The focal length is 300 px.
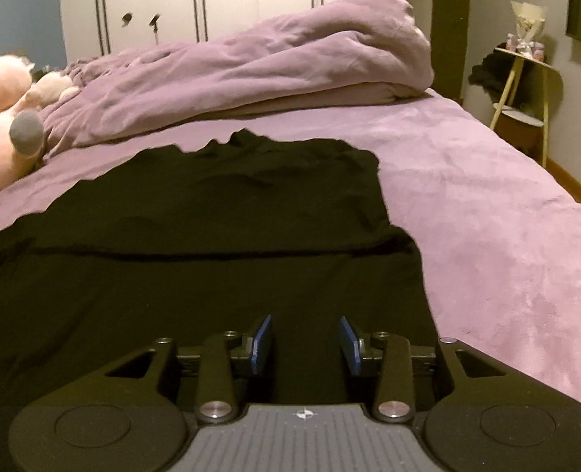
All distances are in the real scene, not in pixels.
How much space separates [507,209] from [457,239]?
9.7cm

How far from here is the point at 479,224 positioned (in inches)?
9.63

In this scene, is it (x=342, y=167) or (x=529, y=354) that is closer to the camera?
(x=529, y=354)

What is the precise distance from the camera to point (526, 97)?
56.35 inches

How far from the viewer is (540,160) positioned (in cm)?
143.7

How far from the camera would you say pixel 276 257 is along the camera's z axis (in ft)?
0.719

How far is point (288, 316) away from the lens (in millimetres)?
178

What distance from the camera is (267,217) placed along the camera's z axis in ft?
0.849

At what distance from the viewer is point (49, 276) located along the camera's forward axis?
21.2 cm

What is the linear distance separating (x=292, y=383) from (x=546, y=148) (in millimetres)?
2140

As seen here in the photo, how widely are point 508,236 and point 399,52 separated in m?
0.471

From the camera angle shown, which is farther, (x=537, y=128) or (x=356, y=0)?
(x=537, y=128)

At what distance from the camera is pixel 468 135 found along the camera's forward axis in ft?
1.371

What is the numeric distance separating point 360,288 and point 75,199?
378 millimetres

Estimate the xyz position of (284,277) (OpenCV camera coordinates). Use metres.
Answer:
(-0.004, 0.028, 0.202)

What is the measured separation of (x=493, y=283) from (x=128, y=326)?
260mm

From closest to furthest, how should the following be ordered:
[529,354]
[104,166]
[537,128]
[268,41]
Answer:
[529,354]
[104,166]
[268,41]
[537,128]

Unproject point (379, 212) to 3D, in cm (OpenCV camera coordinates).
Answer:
(7.5, -2.0, 24.5)

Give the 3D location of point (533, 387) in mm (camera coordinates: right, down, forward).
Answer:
(59, 36, 48)

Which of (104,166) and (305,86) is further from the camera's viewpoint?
(305,86)

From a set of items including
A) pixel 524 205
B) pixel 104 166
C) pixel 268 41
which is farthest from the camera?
pixel 268 41

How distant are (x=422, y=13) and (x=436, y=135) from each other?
3.485 meters

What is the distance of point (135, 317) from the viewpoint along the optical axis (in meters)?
0.181
